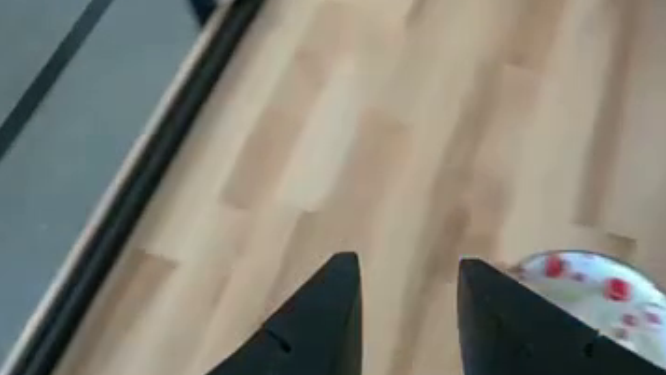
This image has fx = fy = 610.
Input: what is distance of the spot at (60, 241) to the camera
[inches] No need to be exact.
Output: 61 inches
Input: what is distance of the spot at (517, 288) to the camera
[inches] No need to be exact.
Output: 4 inches
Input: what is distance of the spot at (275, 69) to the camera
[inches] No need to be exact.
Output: 21 inches
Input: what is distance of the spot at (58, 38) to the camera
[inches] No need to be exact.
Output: 75 inches
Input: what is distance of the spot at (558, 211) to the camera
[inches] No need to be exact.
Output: 17 inches
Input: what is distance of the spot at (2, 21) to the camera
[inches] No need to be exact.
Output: 79 inches
